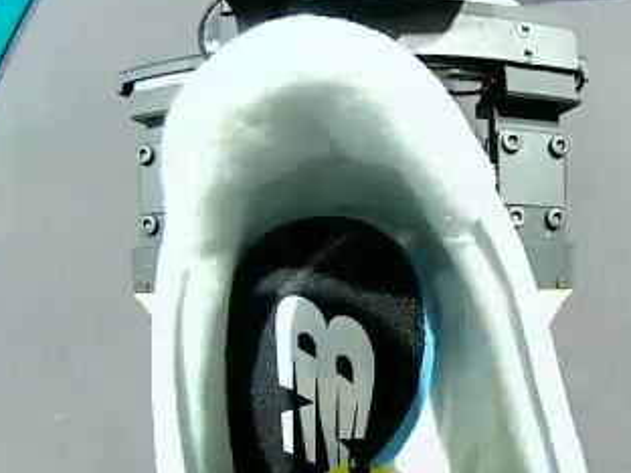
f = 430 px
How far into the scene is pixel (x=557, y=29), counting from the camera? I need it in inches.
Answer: Roughly 3.6 in.
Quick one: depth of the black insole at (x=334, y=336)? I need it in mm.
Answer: Roughly 104 mm from the viewpoint.
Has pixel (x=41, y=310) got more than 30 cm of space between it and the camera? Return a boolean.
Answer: false
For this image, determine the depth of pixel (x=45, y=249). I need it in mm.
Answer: Close to 184 mm.
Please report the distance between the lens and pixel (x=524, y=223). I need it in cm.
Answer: Depth: 10.3 cm.
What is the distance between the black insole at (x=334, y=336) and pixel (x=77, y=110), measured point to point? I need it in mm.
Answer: Approximately 201 mm.
